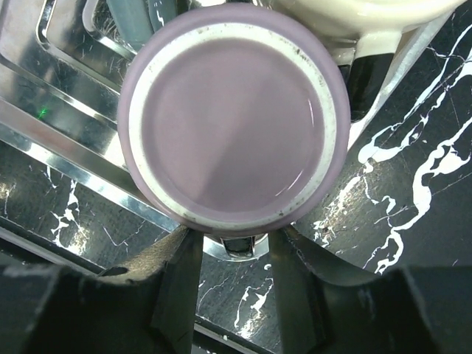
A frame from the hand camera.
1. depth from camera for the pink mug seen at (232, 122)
Around 10 cm.
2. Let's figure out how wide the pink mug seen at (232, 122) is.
Around 8 cm.
